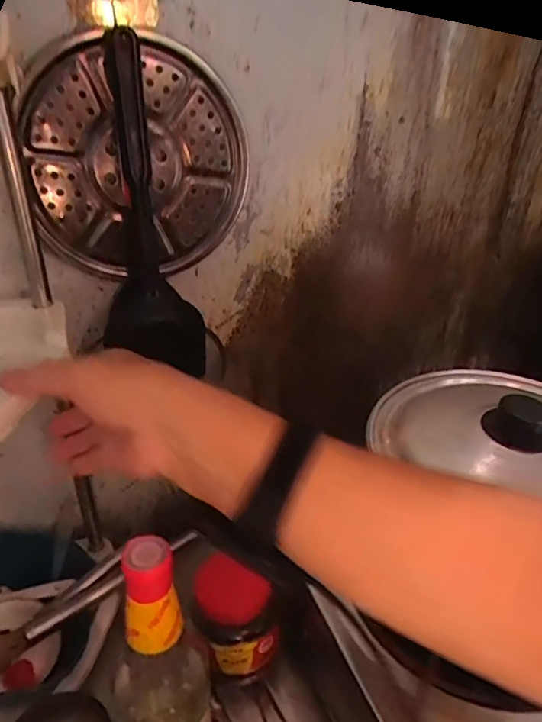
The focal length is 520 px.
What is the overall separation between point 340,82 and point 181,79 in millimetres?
154

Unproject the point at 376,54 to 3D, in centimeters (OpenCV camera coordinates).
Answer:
(9.5, -27.6, 47.2)

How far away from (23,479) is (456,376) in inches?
18.09

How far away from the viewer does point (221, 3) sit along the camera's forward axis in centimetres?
40.0

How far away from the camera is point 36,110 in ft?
1.274

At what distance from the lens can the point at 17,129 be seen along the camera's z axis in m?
0.378

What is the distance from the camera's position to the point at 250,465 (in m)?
0.271

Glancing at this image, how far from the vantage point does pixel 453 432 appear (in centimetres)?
42.4

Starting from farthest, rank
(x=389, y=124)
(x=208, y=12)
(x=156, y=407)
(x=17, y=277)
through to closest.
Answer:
1. (x=389, y=124)
2. (x=17, y=277)
3. (x=208, y=12)
4. (x=156, y=407)

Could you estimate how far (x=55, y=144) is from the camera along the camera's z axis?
404mm

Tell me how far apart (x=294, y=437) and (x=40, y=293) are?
0.263 m

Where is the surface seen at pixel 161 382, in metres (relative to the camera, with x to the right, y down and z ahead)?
(-0.061, 0.012, 0.292)

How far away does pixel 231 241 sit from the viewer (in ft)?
1.717

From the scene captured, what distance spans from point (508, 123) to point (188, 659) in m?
0.599

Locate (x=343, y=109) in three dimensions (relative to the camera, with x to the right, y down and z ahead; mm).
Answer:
(68, -236, 493)

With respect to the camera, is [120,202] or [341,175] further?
[341,175]

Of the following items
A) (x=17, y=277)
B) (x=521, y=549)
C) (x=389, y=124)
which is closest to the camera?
(x=521, y=549)

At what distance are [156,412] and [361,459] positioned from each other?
113mm

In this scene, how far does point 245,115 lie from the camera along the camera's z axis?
1.465 ft

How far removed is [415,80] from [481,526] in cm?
43.1

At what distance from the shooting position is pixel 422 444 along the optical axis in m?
0.422

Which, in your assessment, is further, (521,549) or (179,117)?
(179,117)
